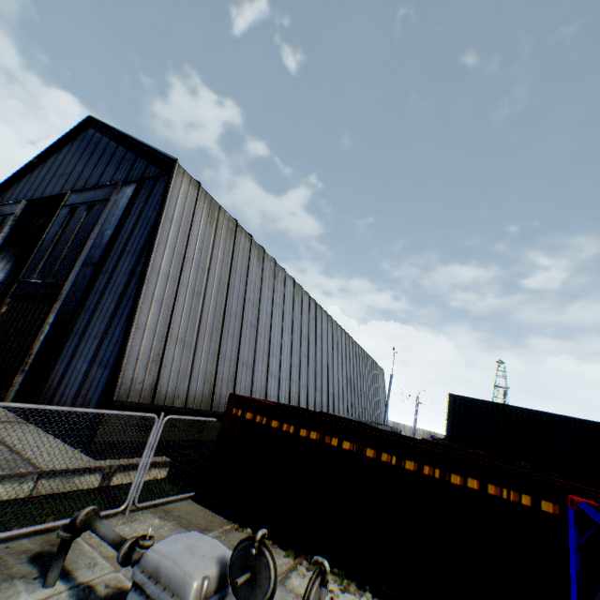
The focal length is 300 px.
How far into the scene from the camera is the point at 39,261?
14969 mm

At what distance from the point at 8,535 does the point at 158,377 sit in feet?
18.1

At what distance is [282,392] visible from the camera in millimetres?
18250

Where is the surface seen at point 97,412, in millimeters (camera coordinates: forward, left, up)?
(6016, 4070, -2246)

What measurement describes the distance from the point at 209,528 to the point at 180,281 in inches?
319

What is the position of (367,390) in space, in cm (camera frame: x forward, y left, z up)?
(3912, -886, -1180)

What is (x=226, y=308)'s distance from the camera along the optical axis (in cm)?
1419

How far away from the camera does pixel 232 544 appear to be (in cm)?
668

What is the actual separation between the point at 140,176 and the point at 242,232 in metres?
5.45

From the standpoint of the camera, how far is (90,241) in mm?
13539

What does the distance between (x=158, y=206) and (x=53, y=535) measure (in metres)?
10.9

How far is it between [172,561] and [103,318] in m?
10.0

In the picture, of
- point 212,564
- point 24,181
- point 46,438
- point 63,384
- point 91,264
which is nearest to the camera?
point 212,564

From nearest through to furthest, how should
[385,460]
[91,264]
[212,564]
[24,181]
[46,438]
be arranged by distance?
1. [212,564]
2. [385,460]
3. [46,438]
4. [91,264]
5. [24,181]

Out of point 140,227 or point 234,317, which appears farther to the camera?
point 234,317

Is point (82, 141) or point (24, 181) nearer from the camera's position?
point (82, 141)

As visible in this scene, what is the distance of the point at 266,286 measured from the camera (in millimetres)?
18328

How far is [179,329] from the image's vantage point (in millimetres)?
11539

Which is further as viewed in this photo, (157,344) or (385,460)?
(157,344)

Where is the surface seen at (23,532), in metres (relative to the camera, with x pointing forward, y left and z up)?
(5.32, 4.89, -4.13)

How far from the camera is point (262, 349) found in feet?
55.1

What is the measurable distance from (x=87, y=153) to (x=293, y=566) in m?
23.0

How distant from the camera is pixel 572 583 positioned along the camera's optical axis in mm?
3480
